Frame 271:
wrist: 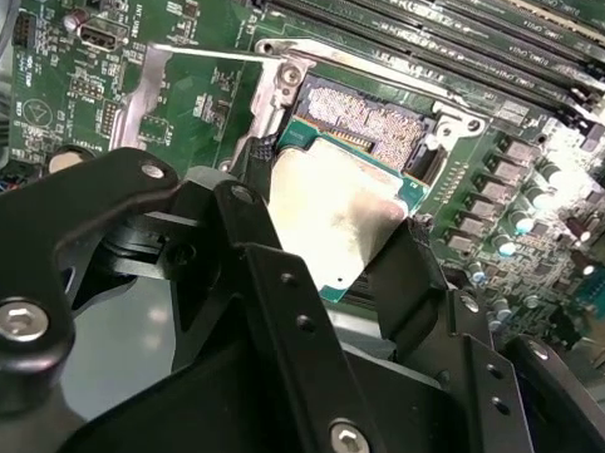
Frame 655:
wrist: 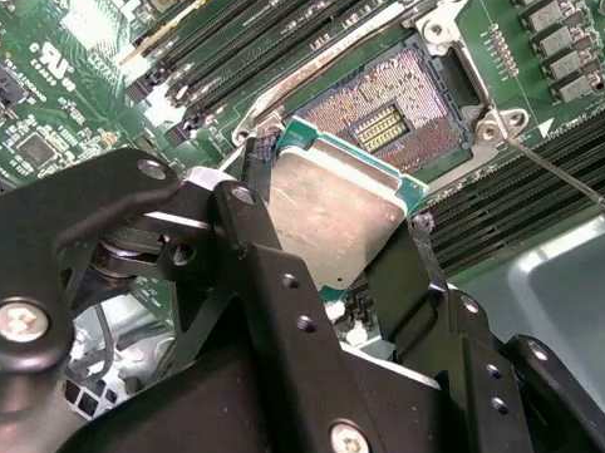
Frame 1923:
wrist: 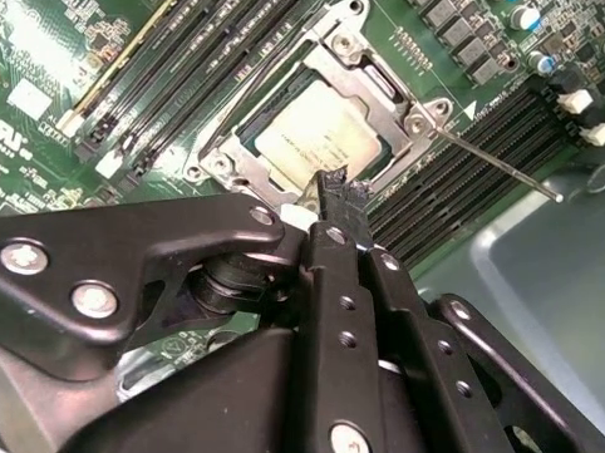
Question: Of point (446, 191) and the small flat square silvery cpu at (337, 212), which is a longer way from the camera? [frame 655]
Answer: My answer is point (446, 191).

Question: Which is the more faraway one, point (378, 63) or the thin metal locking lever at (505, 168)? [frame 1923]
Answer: That's the thin metal locking lever at (505, 168).

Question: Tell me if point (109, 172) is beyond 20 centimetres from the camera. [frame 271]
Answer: no

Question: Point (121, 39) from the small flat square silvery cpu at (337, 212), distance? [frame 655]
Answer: The distance is about 10.6 centimetres.

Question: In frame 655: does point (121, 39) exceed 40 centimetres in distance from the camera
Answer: no

